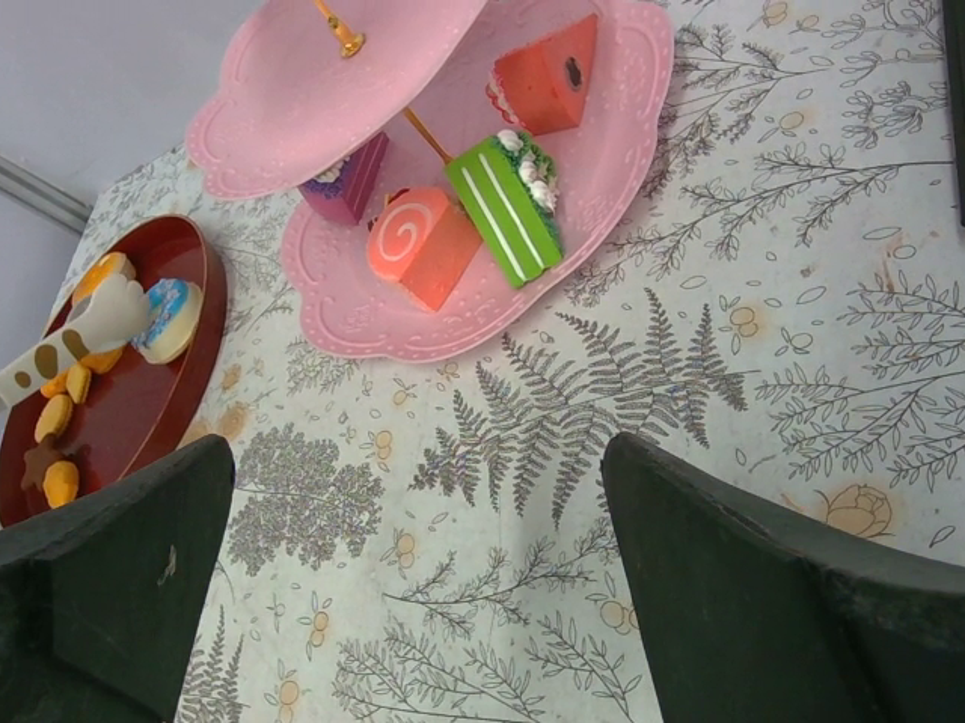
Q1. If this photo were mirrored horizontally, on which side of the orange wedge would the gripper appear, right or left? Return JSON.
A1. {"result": "right"}

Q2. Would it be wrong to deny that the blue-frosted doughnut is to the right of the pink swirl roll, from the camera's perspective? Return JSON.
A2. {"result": "no"}

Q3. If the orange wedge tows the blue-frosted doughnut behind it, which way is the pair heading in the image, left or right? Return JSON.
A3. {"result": "right"}

